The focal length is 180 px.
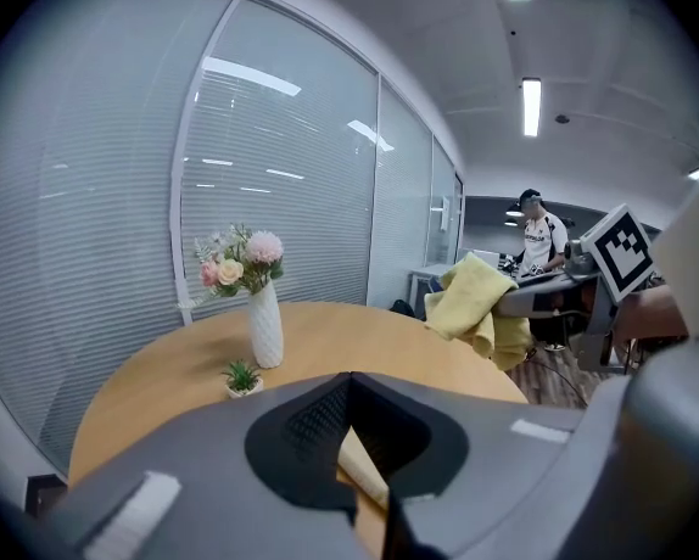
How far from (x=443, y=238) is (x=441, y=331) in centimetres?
280.2

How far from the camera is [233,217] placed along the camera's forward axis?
62.6 centimetres

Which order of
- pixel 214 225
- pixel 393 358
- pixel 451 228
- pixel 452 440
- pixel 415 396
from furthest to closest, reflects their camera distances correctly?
1. pixel 451 228
2. pixel 214 225
3. pixel 393 358
4. pixel 415 396
5. pixel 452 440

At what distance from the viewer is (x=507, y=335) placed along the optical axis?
173mm

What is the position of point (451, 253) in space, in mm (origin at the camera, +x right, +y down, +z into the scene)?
(1819, -479, 3030)

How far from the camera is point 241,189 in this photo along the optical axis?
62.4 cm

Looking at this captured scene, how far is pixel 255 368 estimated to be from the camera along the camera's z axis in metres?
0.373

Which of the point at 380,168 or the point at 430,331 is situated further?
the point at 380,168

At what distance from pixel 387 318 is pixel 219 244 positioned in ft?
1.953

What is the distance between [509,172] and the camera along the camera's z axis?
259.2 cm

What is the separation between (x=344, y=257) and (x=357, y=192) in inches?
16.28

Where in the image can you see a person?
(533, 234)

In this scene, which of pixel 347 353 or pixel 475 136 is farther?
pixel 475 136

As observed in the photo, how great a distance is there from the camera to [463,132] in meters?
2.856

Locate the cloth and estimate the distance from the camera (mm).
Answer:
(477, 308), 167 mm

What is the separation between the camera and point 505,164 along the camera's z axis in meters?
2.607

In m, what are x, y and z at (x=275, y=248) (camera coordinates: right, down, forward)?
(-0.130, -0.055, 0.312)

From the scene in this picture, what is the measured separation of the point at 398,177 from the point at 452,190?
1840 mm

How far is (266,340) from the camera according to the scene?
355 millimetres
